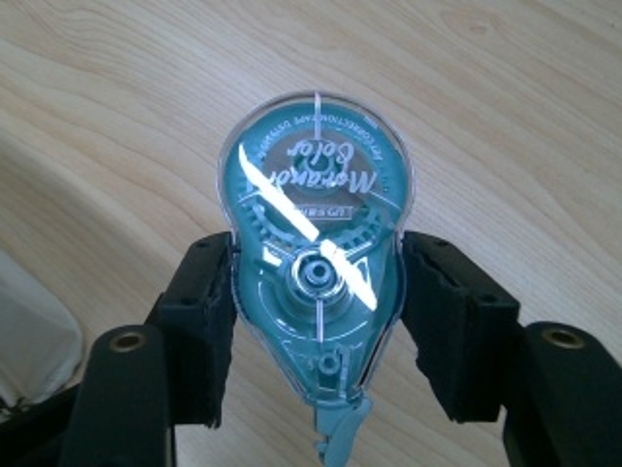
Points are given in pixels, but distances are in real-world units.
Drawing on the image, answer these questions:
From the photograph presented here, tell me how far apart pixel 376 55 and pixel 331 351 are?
197 millimetres

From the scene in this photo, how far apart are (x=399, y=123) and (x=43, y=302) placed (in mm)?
196

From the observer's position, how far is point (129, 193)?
0.205m

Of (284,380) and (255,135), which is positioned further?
(284,380)

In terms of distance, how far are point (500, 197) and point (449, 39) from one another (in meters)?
0.097

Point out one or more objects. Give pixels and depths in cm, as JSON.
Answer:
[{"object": "dispenser", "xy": [315, 257], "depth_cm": 9.1}]

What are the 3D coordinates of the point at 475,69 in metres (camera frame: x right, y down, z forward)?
(0.090, -0.091, 0.240)

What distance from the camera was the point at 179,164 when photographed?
0.694 feet

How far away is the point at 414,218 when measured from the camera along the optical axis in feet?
0.696

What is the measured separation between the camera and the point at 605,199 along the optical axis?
222 millimetres

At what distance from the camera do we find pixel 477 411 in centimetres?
7.8

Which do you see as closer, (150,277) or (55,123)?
(150,277)

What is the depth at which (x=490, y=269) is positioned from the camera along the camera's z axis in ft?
0.679

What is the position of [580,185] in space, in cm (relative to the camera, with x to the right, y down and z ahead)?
(13.6, -2.4, 22.3)

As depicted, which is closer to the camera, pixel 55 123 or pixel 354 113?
pixel 354 113

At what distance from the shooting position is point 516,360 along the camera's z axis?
2.84 inches

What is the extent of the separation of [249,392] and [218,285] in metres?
0.115

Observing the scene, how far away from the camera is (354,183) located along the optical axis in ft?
0.316
